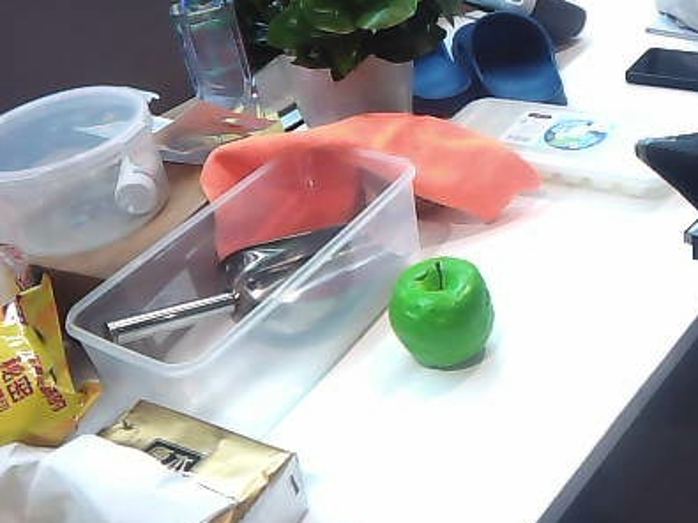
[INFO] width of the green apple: 7.8cm
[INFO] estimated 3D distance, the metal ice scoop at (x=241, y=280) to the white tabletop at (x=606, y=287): 30.7cm
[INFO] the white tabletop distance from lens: 67.0cm
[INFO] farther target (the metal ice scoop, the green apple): the metal ice scoop
